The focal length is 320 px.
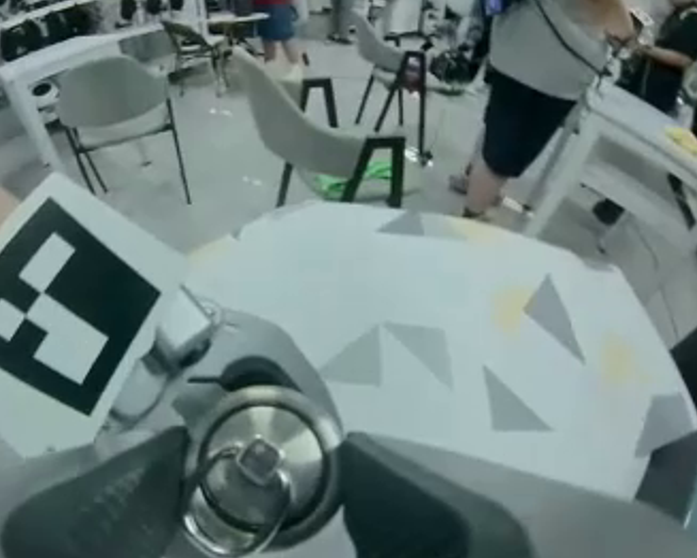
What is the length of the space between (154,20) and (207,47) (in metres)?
0.614

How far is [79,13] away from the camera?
1.437 meters

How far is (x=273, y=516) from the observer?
0.097 meters

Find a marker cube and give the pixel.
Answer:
(56, 314)

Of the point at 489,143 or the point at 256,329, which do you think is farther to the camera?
the point at 489,143

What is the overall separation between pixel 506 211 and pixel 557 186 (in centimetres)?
75.9

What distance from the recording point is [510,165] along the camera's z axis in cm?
122.2

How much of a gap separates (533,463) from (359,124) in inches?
97.01

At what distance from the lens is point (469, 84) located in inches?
120.12

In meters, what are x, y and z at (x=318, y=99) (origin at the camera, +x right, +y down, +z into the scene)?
(-0.201, -1.529, 2.501)

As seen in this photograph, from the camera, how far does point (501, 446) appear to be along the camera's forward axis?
0.234 meters

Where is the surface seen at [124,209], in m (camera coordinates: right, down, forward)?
(-1.105, -0.357, 1.322)

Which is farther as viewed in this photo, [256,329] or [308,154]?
[308,154]

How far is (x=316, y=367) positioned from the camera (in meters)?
0.253

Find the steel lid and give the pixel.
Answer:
(258,454)

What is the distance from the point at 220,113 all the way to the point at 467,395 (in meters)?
2.541

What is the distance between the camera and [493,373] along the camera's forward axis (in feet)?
0.895

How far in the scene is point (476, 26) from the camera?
2.650m

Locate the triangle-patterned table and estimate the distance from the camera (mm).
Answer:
(499, 314), 316 mm

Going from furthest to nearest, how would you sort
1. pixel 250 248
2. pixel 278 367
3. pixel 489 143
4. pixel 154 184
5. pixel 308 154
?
pixel 154 184
pixel 489 143
pixel 308 154
pixel 250 248
pixel 278 367
